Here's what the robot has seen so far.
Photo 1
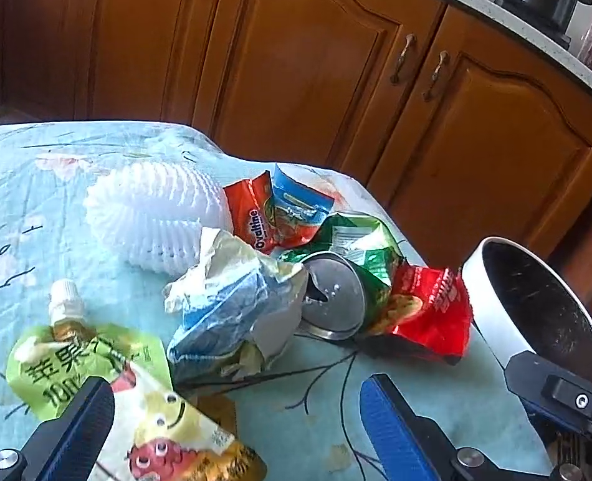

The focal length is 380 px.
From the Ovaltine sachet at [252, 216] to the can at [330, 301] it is 7.5 centimetres.
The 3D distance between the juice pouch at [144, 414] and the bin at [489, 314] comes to 26.2 centimetres.
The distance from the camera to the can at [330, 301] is 21.2 centimetres.
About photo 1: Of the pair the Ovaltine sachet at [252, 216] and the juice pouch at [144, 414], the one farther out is the Ovaltine sachet.
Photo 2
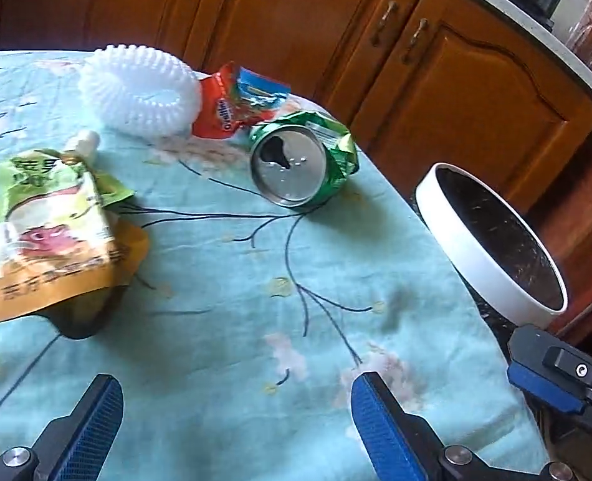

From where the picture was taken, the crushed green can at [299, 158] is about 23.6 centimetres away.
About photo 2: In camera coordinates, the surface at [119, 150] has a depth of 22.4 centimetres.
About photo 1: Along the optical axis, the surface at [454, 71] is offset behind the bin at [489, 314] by 37.1 centimetres.
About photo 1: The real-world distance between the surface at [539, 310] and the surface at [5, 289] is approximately 51.5 centimetres.
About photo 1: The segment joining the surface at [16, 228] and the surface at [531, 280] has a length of 50.4 centimetres.
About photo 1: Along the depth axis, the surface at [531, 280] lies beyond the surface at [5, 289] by 22.5 centimetres.
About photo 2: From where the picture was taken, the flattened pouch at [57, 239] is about 11.8 centimetres away.
